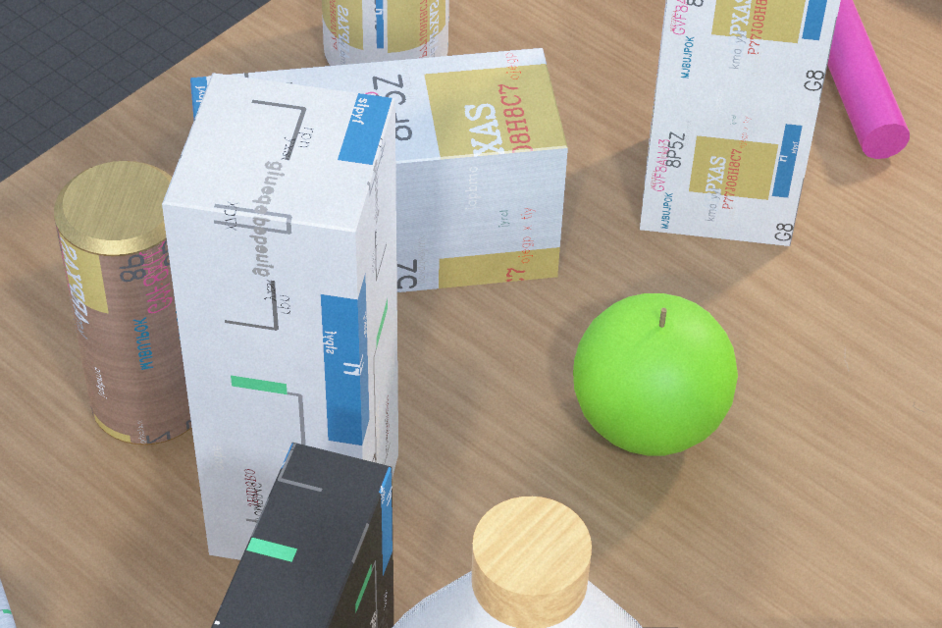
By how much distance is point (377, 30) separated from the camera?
1042 mm

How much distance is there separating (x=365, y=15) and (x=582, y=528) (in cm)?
55.9

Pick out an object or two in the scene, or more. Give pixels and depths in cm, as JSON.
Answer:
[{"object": "can", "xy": [124, 299], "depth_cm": 84.4}]

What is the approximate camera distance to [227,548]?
0.878 m

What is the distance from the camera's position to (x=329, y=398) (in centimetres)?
78.7

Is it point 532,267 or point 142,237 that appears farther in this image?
point 532,267

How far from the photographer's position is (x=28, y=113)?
2294mm

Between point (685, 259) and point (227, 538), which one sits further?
point (685, 259)

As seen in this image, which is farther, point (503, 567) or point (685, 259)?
point (685, 259)

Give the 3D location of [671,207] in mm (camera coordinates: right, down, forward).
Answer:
(98, -52, 1001)

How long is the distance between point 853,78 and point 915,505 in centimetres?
25.3

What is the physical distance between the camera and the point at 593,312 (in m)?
0.981

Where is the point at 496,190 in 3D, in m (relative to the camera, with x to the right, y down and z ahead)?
(0.011, -0.056, 0.942)

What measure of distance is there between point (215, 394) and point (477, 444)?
6.59 inches

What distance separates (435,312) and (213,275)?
0.810 feet

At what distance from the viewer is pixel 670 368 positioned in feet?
2.883

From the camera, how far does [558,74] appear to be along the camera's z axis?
3.573 ft

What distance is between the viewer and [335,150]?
73.8 cm
